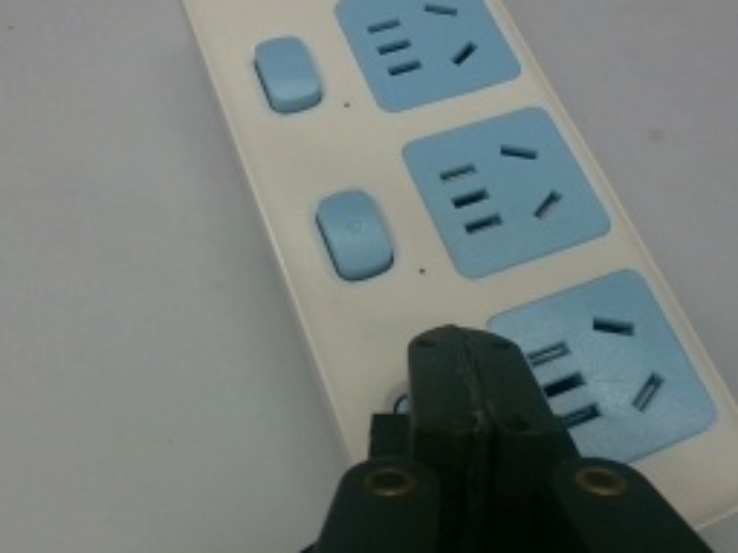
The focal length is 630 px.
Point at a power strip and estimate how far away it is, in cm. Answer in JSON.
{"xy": [447, 221], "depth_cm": 12.6}
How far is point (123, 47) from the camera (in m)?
0.17
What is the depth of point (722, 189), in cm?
16.9
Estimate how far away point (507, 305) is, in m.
0.12
